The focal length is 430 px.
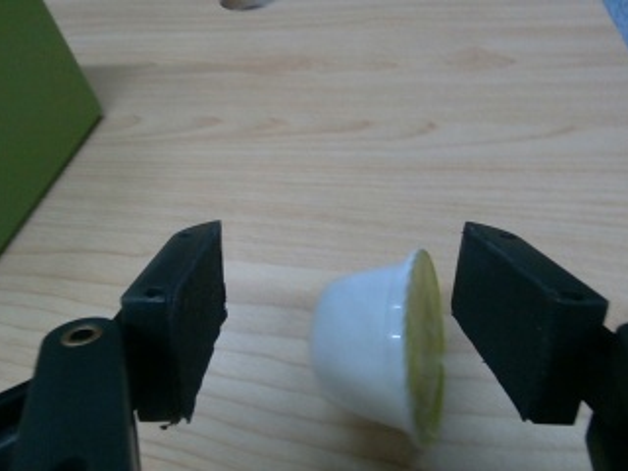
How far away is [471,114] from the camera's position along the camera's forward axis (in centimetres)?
22.2

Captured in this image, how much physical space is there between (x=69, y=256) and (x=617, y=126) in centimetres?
26.1

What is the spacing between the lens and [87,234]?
193mm

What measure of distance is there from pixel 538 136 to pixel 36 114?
24.3cm

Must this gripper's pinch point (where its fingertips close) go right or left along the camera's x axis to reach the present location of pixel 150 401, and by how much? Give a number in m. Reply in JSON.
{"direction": "left", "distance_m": 0.032}

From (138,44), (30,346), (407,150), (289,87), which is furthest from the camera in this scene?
(138,44)

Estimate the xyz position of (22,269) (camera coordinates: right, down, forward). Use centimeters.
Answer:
(-12.9, 1.5, 18.3)

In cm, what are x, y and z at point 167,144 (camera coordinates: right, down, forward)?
(-8.0, -5.0, 23.0)

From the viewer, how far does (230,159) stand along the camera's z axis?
0.713 ft

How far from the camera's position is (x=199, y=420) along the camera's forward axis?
0.137 metres

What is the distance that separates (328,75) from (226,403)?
19.7cm

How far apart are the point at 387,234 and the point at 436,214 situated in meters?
0.023

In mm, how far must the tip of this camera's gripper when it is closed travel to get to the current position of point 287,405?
56

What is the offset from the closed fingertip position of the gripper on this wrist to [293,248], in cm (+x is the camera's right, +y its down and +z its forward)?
(-1.3, -0.1, 6.5)

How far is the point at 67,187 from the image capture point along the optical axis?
8.49 inches

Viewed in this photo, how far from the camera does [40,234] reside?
196 millimetres

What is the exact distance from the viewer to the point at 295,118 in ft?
0.767

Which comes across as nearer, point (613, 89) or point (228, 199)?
point (228, 199)

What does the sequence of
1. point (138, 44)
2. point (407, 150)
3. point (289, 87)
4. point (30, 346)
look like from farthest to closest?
point (138, 44), point (289, 87), point (407, 150), point (30, 346)

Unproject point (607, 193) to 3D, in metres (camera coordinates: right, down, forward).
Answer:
(0.122, -0.018, 0.182)

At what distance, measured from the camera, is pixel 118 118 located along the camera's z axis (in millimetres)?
251

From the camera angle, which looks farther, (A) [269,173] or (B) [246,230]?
(A) [269,173]

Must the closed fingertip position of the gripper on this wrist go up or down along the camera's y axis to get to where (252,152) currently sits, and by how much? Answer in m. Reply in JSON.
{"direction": "up", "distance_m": 0.050}

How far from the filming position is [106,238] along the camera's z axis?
19.0cm

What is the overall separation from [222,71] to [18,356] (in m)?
0.199

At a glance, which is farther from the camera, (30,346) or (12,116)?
(12,116)

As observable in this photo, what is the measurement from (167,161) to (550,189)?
0.597 feet
